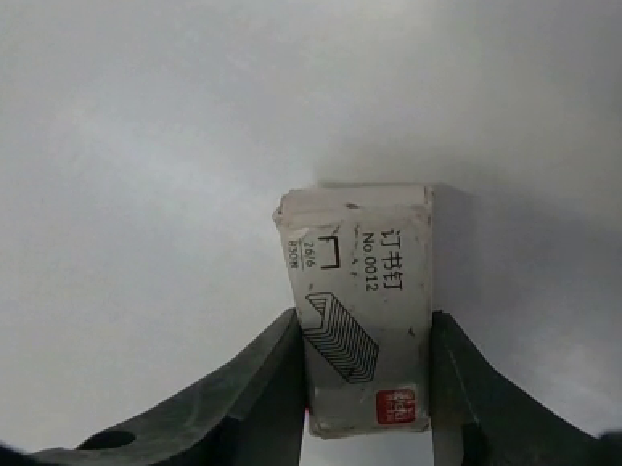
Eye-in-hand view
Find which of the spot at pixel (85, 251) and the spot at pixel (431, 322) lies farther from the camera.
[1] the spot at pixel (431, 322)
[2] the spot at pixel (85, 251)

2

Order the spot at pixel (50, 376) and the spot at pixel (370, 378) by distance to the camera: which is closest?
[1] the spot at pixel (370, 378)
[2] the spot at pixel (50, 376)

1

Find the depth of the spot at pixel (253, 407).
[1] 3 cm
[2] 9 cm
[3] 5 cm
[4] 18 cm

2

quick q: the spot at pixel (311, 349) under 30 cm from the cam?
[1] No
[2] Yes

2

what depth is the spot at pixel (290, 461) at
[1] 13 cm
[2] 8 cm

1

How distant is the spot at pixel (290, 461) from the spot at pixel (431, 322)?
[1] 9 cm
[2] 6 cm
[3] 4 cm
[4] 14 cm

3

